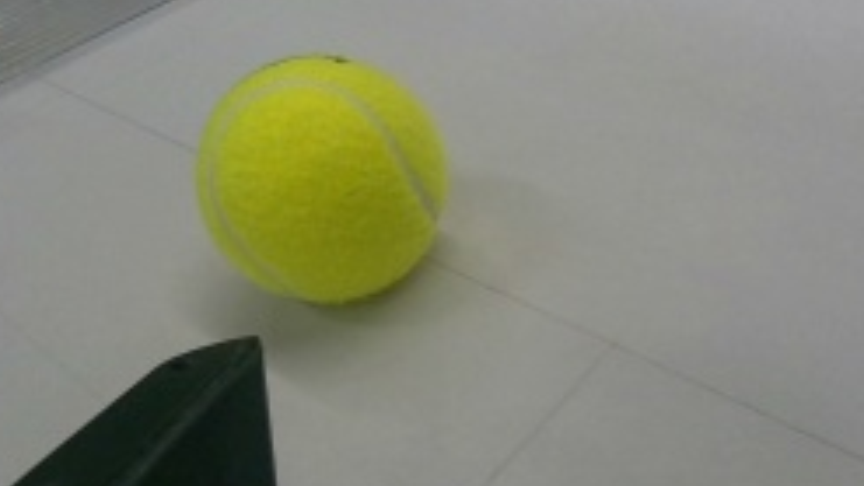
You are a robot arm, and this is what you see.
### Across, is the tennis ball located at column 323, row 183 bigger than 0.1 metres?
No.

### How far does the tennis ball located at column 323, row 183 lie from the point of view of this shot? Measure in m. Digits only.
0.180

